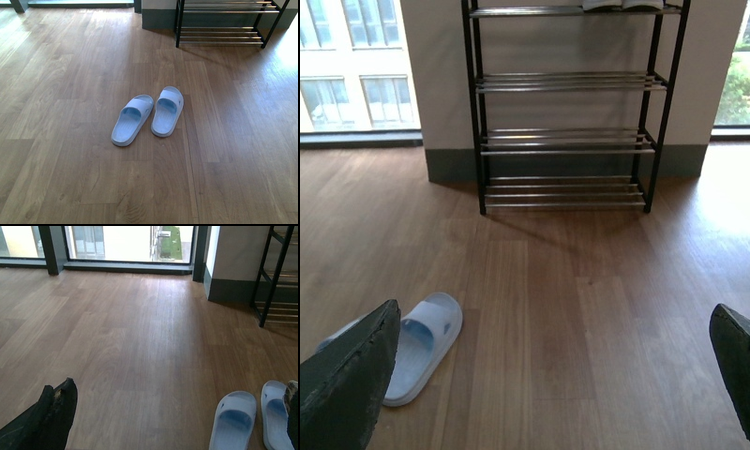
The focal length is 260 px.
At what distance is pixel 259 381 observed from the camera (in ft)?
2.523

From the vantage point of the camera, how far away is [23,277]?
1519 mm

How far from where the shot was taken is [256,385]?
2.482ft

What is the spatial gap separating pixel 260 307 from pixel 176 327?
1.439 ft

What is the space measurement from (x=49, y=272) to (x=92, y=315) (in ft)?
2.172

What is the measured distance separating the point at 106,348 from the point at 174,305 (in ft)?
1.459

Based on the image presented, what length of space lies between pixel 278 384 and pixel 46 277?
135.6cm

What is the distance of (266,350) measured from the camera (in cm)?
89.7

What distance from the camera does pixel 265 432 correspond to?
2.062 feet

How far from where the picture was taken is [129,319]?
109.0 centimetres

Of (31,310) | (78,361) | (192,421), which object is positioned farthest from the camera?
(31,310)

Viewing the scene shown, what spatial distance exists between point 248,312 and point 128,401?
720 millimetres

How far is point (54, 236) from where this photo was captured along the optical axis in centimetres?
149.0

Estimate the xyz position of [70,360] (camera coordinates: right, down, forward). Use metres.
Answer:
(-0.260, 0.076, 0.853)

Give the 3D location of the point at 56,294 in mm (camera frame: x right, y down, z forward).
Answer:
(-470, -223, 1310)

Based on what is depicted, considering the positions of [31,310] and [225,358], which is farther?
[31,310]

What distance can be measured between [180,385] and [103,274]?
102.4 centimetres

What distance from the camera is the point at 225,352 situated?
89.0 centimetres

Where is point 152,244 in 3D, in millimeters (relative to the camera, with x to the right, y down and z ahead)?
(25, -608, 1649)

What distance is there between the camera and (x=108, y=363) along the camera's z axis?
84.6cm

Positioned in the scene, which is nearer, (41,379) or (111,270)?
(41,379)

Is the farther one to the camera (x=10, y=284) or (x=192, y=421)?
(x=10, y=284)

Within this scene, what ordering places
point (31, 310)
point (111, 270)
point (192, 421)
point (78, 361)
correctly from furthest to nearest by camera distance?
point (111, 270) → point (31, 310) → point (78, 361) → point (192, 421)
